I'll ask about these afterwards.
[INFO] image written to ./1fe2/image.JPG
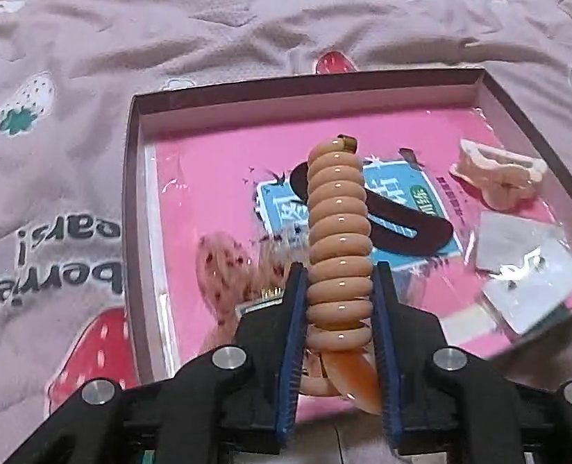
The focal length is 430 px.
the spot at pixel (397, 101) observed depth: 34 cm
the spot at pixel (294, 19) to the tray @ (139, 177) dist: 23 cm
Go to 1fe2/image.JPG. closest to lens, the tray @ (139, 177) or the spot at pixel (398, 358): The spot at pixel (398, 358)
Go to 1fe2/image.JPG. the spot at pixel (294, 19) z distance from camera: 38 cm
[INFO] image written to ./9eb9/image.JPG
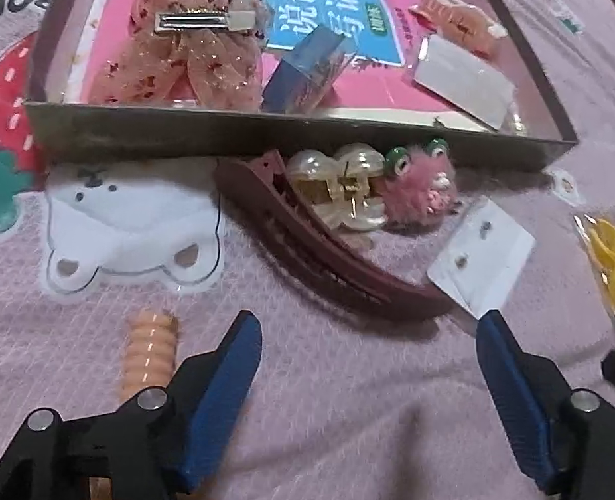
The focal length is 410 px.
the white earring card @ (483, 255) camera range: 19 cm
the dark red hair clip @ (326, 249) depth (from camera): 15 cm
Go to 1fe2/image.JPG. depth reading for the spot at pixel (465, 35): 40 cm
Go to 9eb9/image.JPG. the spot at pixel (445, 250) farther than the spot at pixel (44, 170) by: 4 cm
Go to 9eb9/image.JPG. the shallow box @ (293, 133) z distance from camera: 16 cm
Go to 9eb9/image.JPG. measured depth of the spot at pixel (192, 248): 15 cm
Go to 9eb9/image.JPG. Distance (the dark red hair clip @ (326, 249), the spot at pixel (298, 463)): 8 cm
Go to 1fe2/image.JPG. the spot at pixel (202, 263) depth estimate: 24 cm
